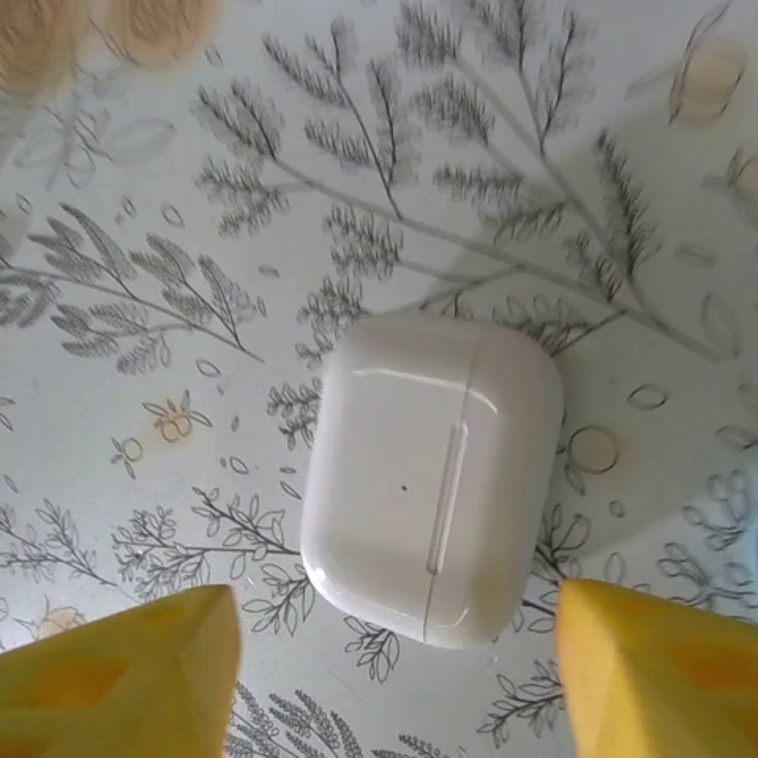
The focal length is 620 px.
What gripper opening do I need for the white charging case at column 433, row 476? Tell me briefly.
The white charging case at column 433, row 476 measures 4.3 cm across.
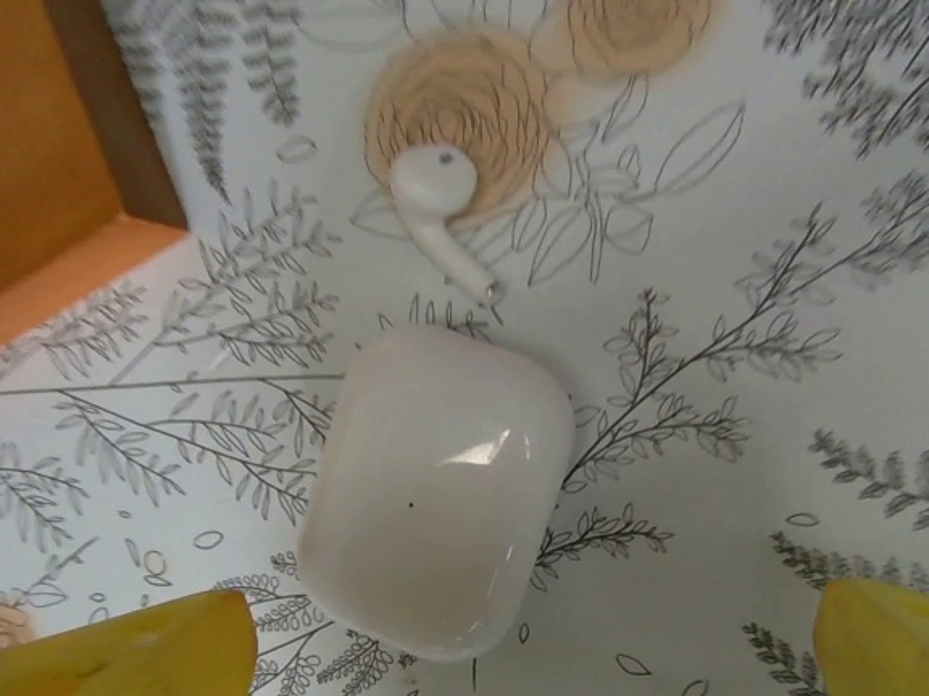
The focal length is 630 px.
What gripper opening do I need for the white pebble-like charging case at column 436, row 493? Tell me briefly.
The white pebble-like charging case at column 436, row 493 measures 4.3 cm across.
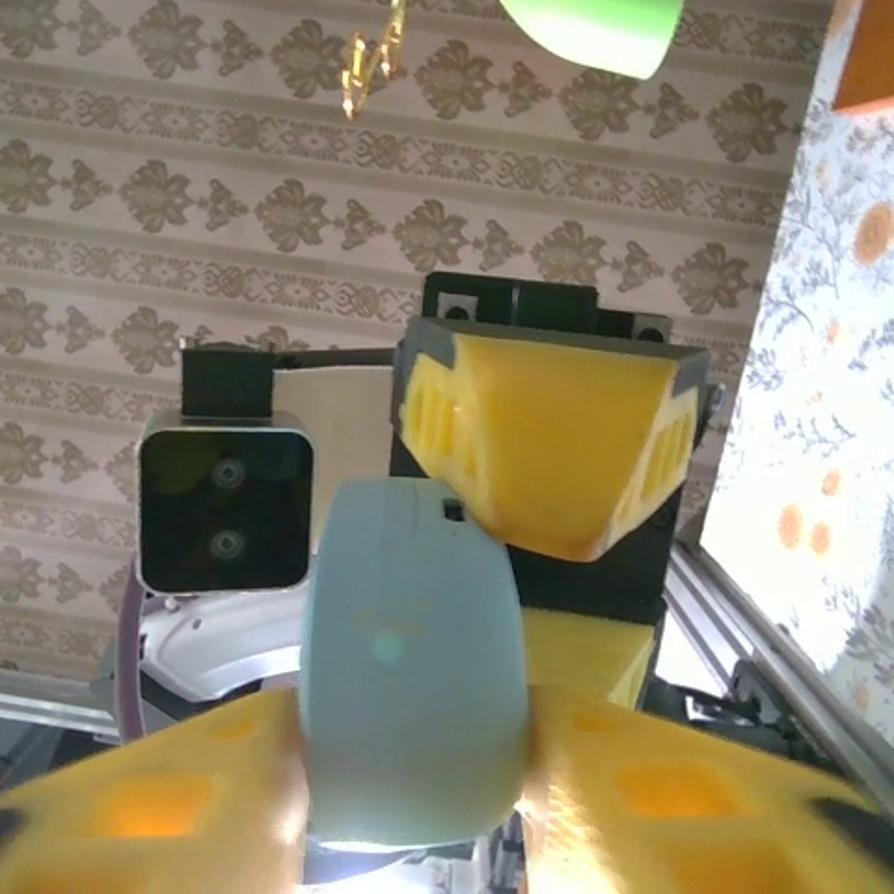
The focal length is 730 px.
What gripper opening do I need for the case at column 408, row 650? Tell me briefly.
The case at column 408, row 650 measures 2.7 cm across.
